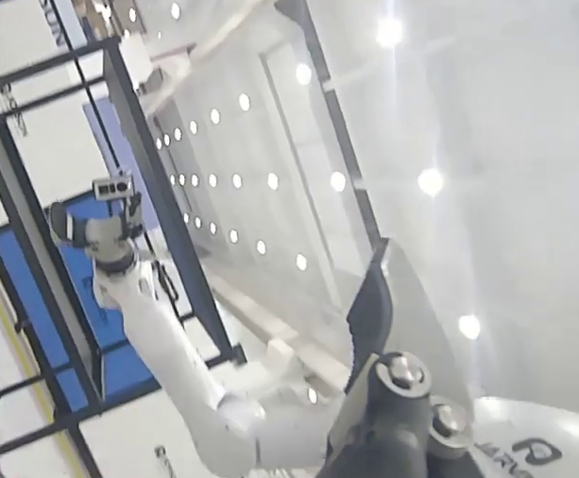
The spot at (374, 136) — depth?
16.9 ft

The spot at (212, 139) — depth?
21.2 ft

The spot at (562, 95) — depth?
13.4 ft

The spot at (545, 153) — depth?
14.2 ft

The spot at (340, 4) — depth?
15.5 ft

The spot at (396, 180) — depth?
17.1 ft

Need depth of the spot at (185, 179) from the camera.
21.4 ft

